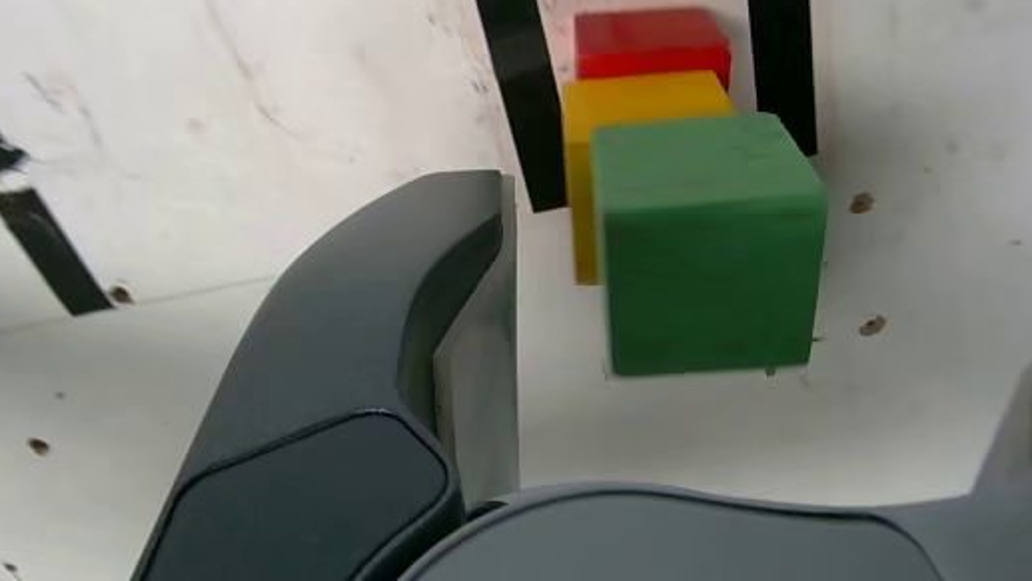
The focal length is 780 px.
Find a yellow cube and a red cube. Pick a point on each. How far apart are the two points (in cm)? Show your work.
Yellow cube: at (681, 98), depth ≈ 17.6 cm
Red cube: at (655, 38), depth ≈ 20.1 cm
Offset across the image ≈ 2.1 cm
Depth offset = 20.1 - 17.6 = 2.5 cm
Straight-line distance = sqrt(offset across the image^2 + depth offset^2) = sqrt(2.1^2 + 2.5^2) = 3.3 cm
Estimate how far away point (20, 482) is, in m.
0.371
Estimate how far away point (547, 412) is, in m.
0.318
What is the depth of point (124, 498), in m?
0.373
